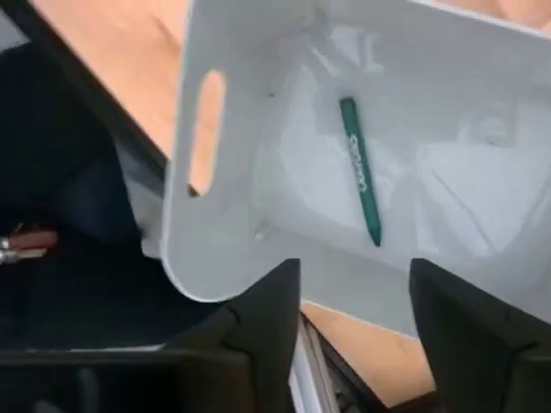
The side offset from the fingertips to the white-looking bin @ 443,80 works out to 48mm to the right.
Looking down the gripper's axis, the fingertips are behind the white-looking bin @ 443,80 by 100mm.
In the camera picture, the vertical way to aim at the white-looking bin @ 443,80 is up.
